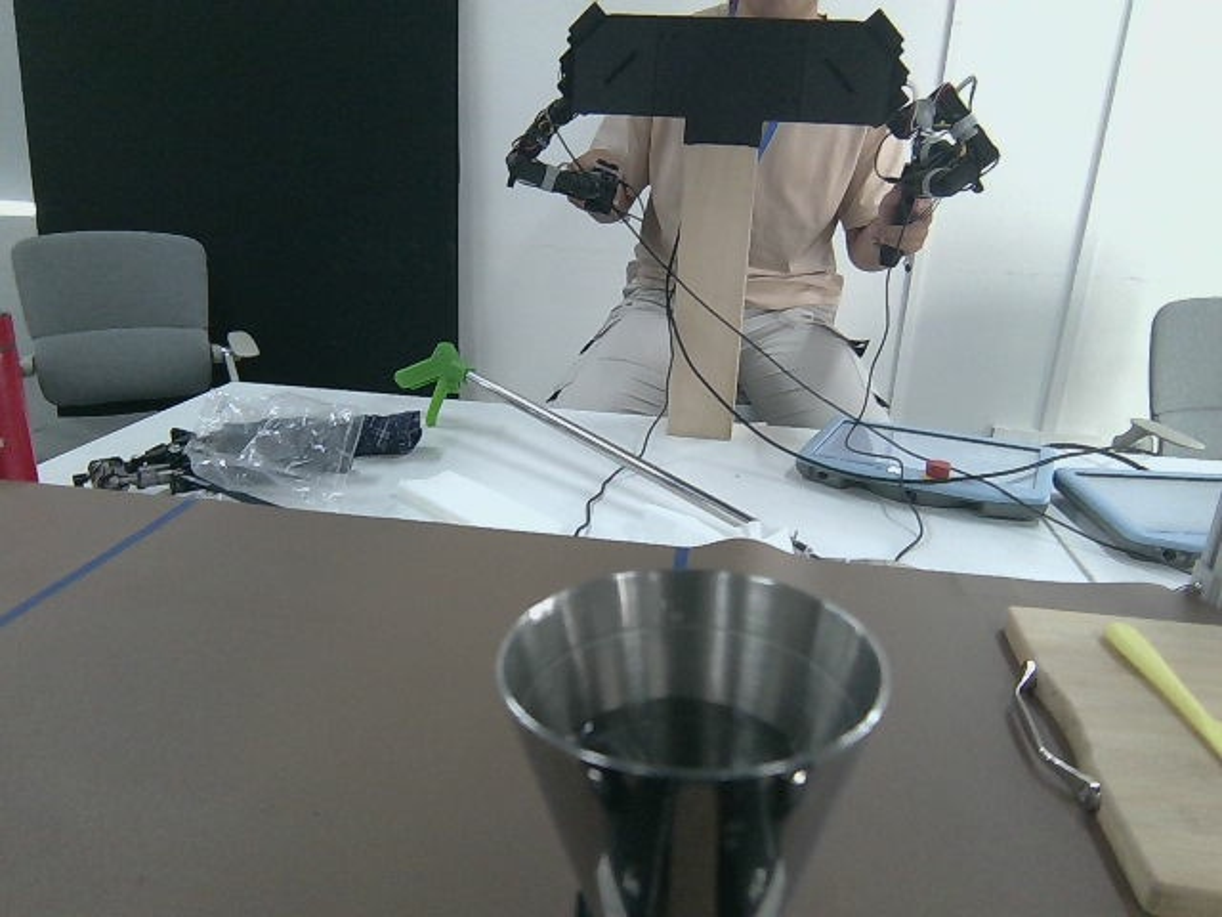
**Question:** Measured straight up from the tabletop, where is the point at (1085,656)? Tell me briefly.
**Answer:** It's 18 mm up.

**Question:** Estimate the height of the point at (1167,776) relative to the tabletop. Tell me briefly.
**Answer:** It's 17 mm up.

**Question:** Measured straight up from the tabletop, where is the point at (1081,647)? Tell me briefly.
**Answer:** It's 17 mm up.

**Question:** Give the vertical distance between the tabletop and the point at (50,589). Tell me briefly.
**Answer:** It's 0 mm up.

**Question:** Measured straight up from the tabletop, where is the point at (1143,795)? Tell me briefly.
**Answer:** Its height is 17 mm.

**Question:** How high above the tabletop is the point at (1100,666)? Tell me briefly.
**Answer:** Its height is 17 mm.

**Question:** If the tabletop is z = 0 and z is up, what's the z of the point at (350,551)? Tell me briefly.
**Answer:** Its height is 0 mm.

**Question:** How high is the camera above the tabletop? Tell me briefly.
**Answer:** It's 285 mm up.

